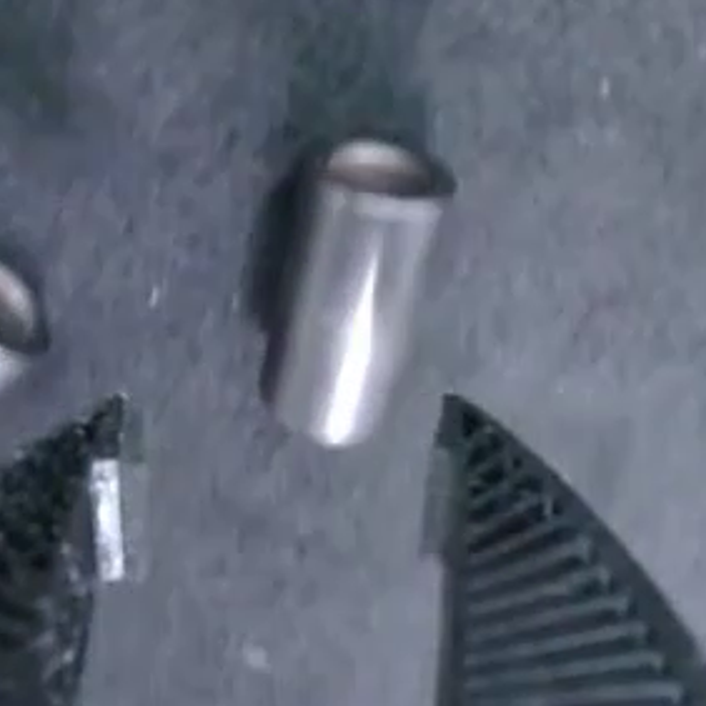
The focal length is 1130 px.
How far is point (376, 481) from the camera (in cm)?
17.0
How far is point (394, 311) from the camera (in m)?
0.140
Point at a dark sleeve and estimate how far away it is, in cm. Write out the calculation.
Pixel: (351, 289)
Edge pixels: (307, 433), (389, 142)
Span in the image = √((389 - 307)² + (433 - 142)²) = 302 px
True span ≈ 3.9 cm
Distance = focal length × true span / span in the image = 1130 × 3.9 / 302 = 14.6 cm
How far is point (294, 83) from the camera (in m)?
0.141
